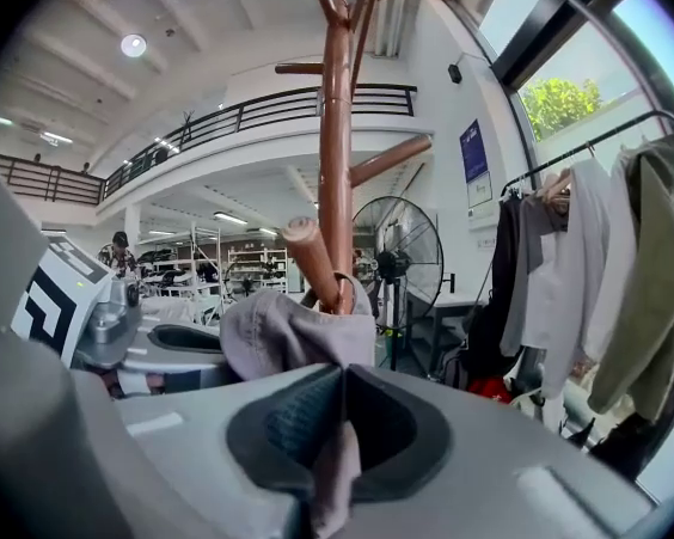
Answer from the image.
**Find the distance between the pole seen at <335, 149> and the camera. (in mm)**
144 millimetres.

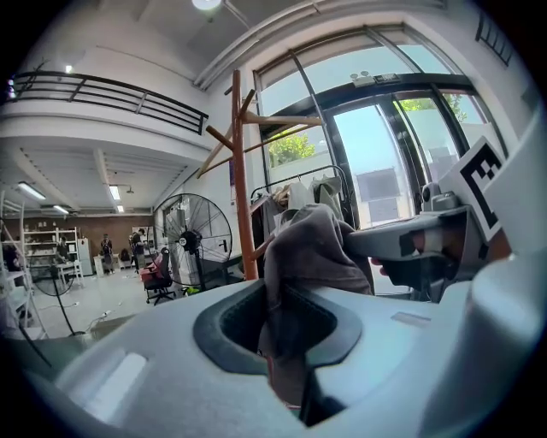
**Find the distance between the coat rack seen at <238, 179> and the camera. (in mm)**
299 millimetres.

